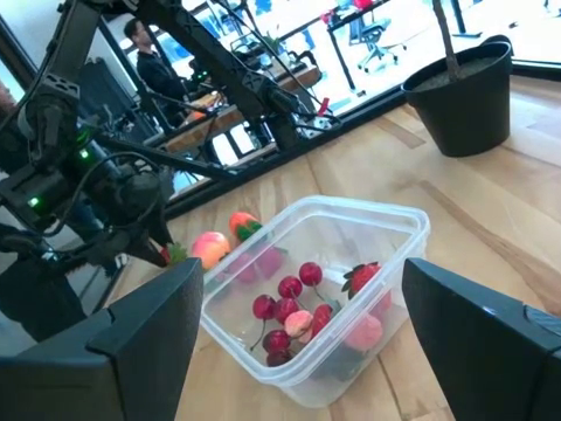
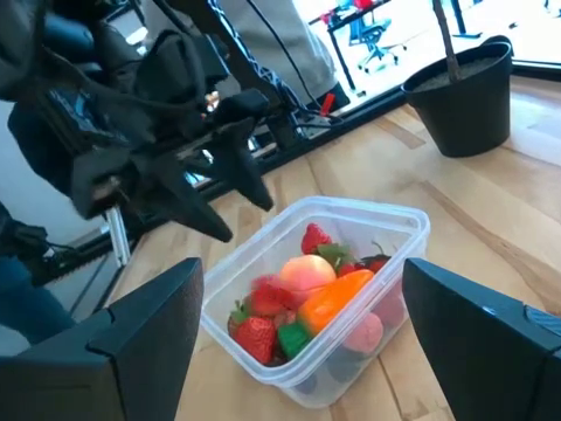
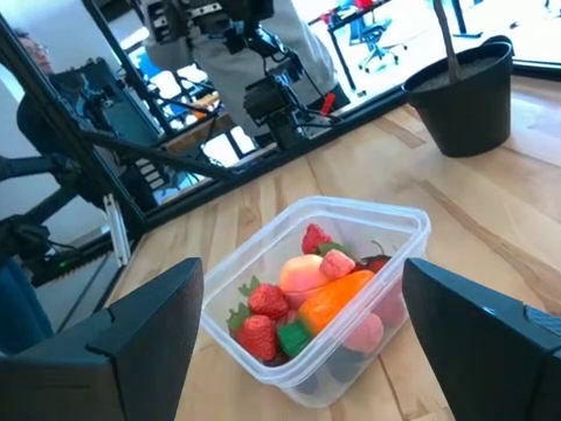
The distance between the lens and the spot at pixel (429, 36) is 4.577m.
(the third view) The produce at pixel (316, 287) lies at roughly 0.306m from the camera.
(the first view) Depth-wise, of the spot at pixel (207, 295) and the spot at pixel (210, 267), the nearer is the spot at pixel (207, 295).
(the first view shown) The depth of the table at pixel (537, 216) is 0.329m.
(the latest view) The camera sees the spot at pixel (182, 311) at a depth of 0.085m.
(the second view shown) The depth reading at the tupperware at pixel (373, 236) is 0.333m.
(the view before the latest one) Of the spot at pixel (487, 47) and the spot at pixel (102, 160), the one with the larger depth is the spot at pixel (487, 47).
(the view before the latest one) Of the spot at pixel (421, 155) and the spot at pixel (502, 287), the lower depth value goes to the spot at pixel (502, 287).
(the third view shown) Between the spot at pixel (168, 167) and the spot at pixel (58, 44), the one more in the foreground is the spot at pixel (168, 167).
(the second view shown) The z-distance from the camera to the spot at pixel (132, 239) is 0.775m.
